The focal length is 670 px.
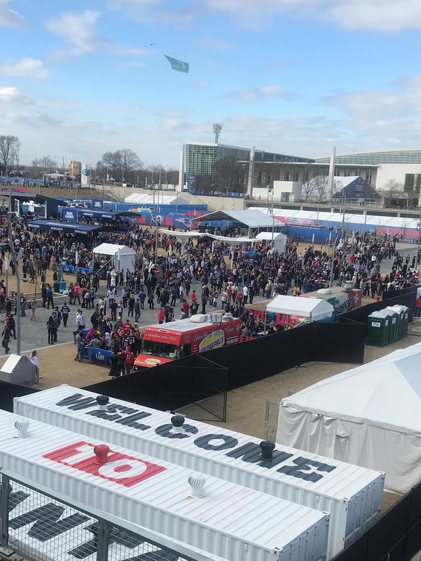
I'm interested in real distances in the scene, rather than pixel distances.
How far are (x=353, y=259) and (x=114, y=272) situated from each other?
933 inches

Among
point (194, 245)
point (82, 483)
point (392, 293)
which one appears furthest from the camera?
point (194, 245)

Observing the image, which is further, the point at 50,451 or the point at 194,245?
the point at 194,245

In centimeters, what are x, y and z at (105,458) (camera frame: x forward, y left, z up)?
(1128, 181, -306)

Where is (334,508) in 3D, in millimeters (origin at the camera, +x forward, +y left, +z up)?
(10923, -2054, -3754)

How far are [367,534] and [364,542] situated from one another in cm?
14

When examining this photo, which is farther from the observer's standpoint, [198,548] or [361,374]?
[361,374]

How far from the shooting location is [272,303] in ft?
103

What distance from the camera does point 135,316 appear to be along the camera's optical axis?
32.6 metres

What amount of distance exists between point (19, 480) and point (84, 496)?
406 cm

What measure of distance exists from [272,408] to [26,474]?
12.0 m

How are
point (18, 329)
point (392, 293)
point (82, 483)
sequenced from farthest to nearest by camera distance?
point (392, 293)
point (18, 329)
point (82, 483)

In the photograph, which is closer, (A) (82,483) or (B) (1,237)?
(A) (82,483)

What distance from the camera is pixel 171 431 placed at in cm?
1395

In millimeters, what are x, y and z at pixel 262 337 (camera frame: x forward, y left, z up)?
(24984, -1923, -2119)

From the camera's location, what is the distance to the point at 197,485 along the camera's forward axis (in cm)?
1007

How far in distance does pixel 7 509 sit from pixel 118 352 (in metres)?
16.3

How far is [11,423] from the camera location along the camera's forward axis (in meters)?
13.1

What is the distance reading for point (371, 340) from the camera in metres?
32.1

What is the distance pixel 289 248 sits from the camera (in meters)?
62.0

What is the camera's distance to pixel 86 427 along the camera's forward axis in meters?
14.3

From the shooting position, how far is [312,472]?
12.1 meters

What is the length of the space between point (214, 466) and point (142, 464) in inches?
62.6
